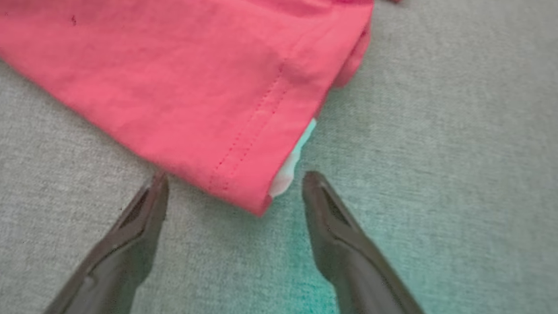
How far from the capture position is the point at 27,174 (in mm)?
104

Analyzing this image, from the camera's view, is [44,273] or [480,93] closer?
[44,273]

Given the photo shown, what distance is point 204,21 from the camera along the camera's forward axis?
124 mm

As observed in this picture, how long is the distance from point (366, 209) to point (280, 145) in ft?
0.140

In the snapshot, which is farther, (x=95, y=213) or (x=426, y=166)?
(x=426, y=166)

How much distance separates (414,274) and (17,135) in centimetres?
14.9

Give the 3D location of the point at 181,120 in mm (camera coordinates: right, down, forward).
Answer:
(-34, -13, 113)

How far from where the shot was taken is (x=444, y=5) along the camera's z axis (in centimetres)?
19.9

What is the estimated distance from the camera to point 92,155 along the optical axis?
112mm

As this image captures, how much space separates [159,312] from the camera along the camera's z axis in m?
0.097

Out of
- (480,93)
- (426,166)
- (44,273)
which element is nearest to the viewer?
(44,273)

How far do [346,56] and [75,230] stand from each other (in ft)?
0.362

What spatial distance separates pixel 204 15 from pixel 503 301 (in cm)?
14.7

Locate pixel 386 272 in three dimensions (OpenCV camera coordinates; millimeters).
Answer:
(24, 26, 78)

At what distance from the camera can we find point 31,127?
11.2cm

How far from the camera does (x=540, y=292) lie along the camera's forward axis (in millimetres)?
127

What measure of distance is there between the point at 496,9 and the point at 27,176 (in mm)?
257

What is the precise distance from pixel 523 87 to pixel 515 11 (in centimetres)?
6.8

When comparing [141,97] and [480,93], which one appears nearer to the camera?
[141,97]

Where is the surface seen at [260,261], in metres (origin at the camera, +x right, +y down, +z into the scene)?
(-0.006, 0.035, 0.110)

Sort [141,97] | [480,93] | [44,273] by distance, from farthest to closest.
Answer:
1. [480,93]
2. [141,97]
3. [44,273]

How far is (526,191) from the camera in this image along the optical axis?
0.145 metres

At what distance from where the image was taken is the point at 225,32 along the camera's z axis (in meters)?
0.123
